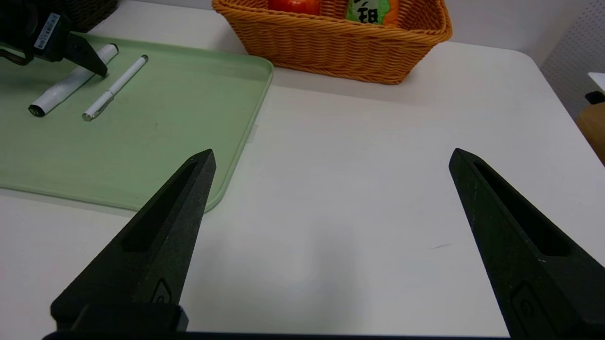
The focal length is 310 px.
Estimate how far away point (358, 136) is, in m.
0.354
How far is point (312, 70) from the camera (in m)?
0.432
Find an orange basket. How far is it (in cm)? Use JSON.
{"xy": [322, 44], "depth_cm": 38.5}
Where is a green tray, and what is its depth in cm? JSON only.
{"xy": [181, 111], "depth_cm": 35.7}
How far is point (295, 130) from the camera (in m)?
0.353
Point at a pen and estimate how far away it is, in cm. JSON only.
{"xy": [97, 106], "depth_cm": 34.2}
